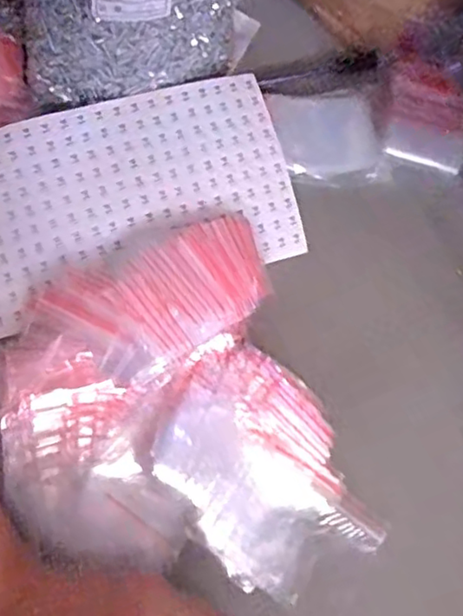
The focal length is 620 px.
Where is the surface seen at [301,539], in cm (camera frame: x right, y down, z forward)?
(3.6, 12.7, 36.6)

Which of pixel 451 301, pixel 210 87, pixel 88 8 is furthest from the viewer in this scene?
pixel 451 301

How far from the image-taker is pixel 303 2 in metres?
0.45

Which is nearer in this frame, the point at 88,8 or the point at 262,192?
the point at 88,8

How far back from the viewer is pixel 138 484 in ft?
1.12

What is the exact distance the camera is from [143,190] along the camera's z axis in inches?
14.86

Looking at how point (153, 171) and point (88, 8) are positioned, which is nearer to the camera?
point (88, 8)

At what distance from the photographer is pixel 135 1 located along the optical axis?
1.059ft

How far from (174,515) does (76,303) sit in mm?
128

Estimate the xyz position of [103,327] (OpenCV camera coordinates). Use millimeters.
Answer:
(-72, 11, 345)

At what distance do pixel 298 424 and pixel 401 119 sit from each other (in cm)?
22.1

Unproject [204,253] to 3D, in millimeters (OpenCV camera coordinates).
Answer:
(-17, -33, 371)

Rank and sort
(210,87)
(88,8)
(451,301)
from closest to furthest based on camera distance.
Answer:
1. (88,8)
2. (210,87)
3. (451,301)

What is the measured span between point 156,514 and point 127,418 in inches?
2.11

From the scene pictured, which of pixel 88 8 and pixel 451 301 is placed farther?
pixel 451 301

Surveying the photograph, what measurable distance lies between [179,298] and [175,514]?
0.12 metres

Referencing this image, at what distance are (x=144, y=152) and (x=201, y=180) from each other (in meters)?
0.04

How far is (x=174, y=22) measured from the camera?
1.142ft

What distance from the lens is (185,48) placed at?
373mm

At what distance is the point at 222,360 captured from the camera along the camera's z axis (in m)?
0.36

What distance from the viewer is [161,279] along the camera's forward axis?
35.5cm

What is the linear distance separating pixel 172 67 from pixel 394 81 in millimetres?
162

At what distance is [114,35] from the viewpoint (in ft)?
1.12
